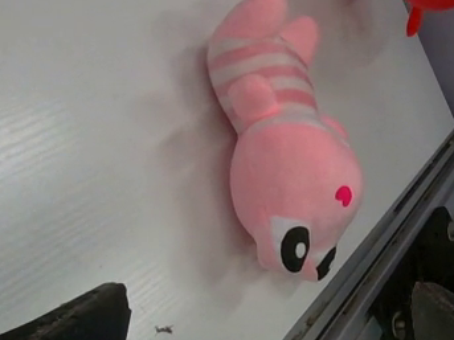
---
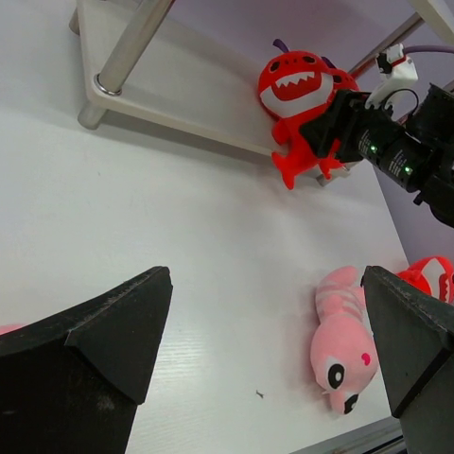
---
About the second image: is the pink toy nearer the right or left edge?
right
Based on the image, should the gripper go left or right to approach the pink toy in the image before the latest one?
right
